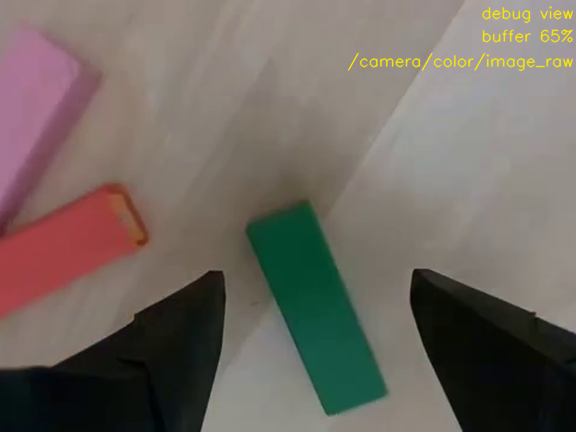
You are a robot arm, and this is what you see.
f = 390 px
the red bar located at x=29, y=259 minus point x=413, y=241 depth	-0.022 meters
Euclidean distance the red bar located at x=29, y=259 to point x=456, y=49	0.169 meters
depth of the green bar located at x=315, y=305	0.142 meters
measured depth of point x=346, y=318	0.142 meters
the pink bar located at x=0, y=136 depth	0.133 meters
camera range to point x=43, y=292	0.136 meters
